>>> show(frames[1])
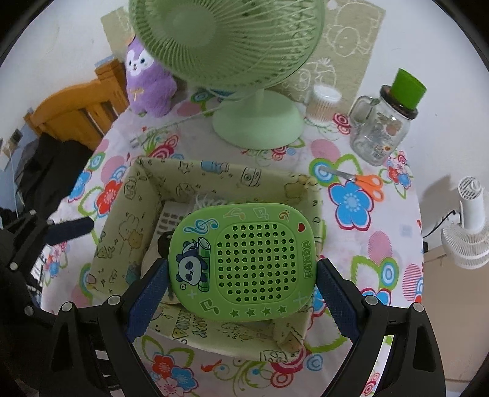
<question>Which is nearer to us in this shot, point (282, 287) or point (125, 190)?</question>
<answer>point (282, 287)</answer>
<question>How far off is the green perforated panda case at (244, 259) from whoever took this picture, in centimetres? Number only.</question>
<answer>10.9</answer>
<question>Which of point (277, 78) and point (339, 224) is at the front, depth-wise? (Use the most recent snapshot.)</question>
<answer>point (277, 78)</answer>
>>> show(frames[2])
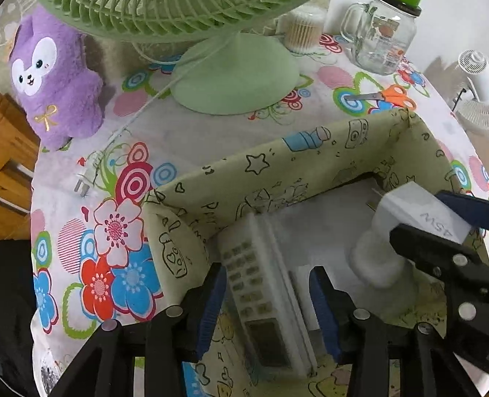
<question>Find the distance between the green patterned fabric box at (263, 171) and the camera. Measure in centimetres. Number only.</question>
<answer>12.3</answer>
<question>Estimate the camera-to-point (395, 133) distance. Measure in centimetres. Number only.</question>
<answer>13.2</answer>
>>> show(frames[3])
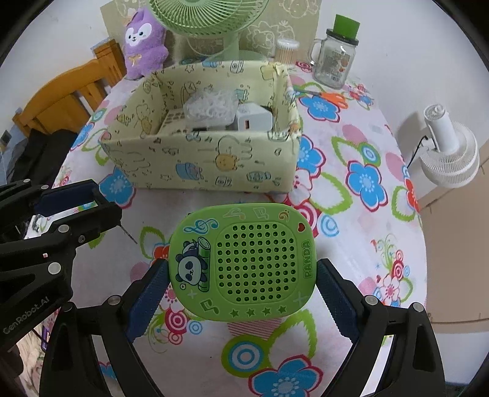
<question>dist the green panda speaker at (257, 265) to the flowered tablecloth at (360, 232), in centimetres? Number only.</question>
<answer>17.7</answer>
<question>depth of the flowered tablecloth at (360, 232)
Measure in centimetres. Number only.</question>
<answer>20.8</answer>
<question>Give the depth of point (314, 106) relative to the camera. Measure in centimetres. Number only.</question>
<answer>30.0</answer>
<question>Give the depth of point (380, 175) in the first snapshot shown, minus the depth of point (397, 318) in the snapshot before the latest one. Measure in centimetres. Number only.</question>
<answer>14.1</answer>
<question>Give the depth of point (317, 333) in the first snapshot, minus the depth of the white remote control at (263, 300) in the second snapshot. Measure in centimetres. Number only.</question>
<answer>4.1</answer>
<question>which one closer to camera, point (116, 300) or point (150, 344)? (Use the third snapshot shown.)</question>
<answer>point (116, 300)</answer>
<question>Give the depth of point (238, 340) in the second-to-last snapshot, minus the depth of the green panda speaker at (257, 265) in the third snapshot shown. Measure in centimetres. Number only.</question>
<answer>2.9</answer>
